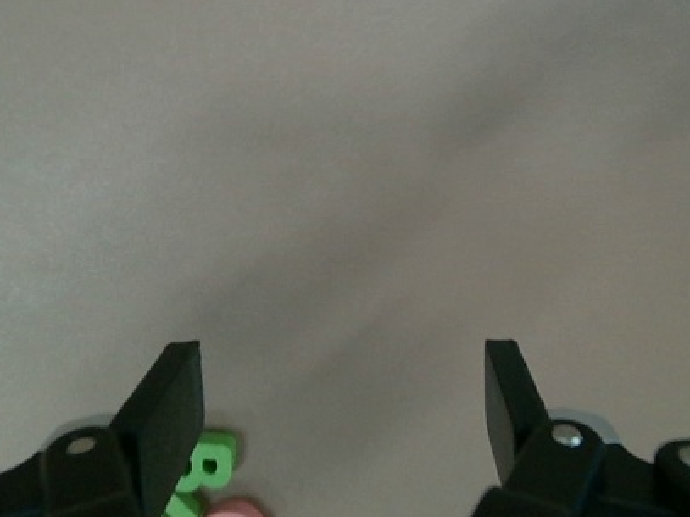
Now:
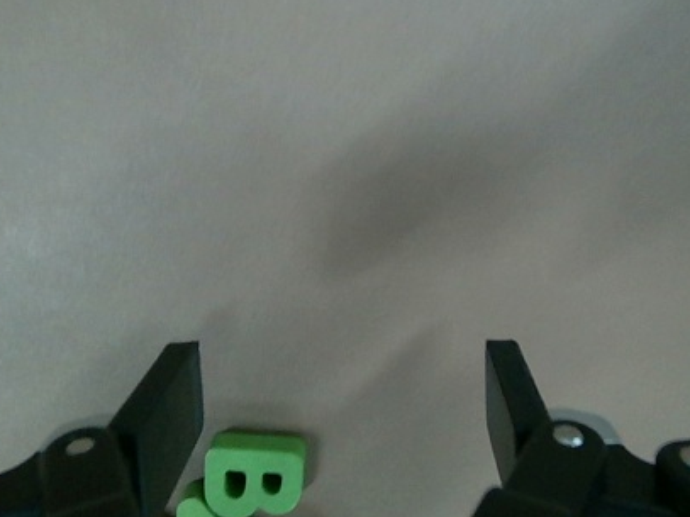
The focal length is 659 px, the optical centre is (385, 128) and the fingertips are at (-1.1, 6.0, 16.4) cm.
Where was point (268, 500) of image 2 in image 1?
[208, 478]
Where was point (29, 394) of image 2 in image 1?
[32, 390]
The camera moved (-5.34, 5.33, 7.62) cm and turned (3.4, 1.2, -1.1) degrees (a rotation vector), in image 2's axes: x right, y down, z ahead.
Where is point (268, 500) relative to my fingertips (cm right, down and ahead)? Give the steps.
Same point in image 1: (208, 478)
Lens distortion: small
Without the rotation = (208, 478) rotated by (-3.4, -1.2, 1.1) degrees = (179, 528)
Disparity in x = 179 - 268 = -89 px
Pixels from centre = 179 - 385 = -206 px
Depth = (focal length * move right - pixels from centre * move ahead) / disparity = (659 * (-5.34) - (-206) * 7.62) / (-89) = (-3519.06 - (-1569.72)) / (-89) = -1949.34 / (-89) = 21.9 cm
Right of the camera = (x - centre x) * depth / focal length = (268 - 385) * 21.9 / 659 = -3.9 cm
Down from the camera = (y - centre y) * depth / focal length = (500 - 128) * 21.9 / 659 = 12.4 cm
From the fingertips = (right, down, depth) - fingertips = (-3.9, 12.4, 21.9) - (-1.1, 6.0, 16.4) = (-2.8, 6.4, 5.5) cm
Is that point where the fingertips would close? no
